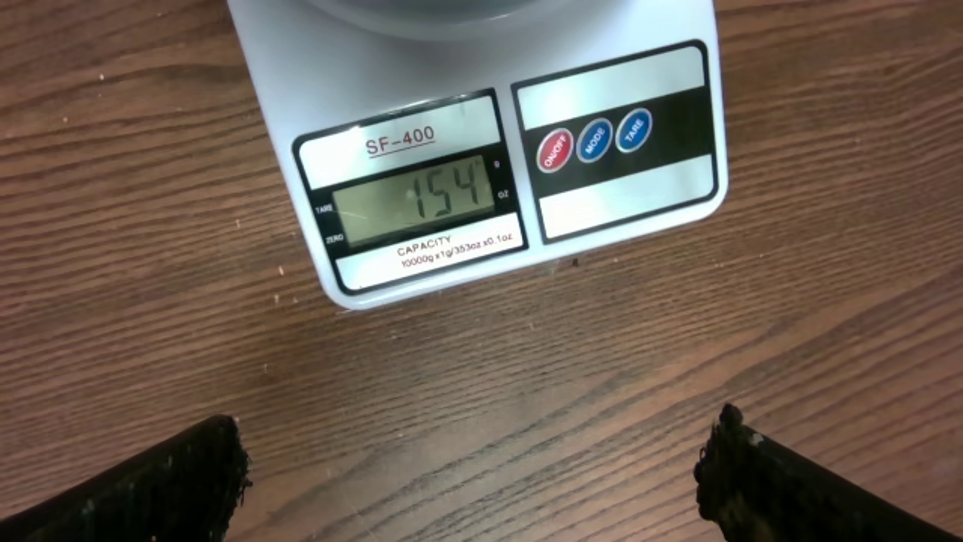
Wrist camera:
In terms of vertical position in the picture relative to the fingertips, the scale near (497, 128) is further up.
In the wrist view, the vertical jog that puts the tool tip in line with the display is 2.1 cm up.
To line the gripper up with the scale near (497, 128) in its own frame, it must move 4.4 cm up.
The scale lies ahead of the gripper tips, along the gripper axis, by 9.6 cm.
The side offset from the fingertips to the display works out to 2.3 cm left.
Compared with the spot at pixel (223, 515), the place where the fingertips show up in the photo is higher.
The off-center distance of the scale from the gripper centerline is 0.5 cm right.
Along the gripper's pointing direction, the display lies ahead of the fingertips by 8.8 cm.
